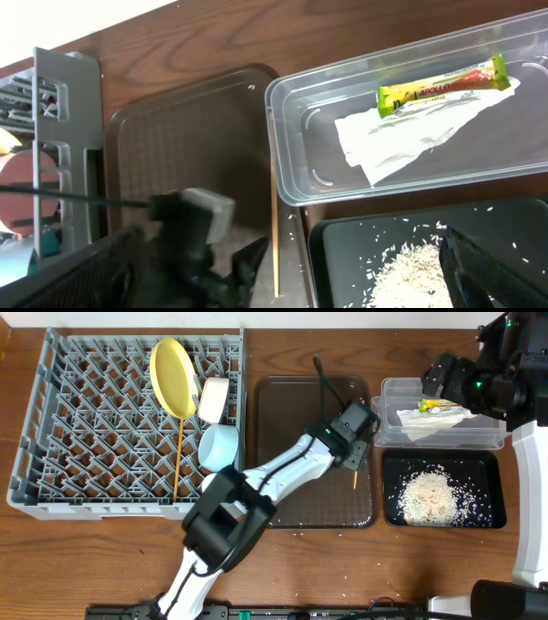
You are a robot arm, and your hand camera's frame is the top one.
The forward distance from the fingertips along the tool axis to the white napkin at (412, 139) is 9.4 inches.
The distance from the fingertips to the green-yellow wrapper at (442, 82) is 11.9 inches.
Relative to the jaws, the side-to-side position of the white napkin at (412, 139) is 5.5 inches to the right.
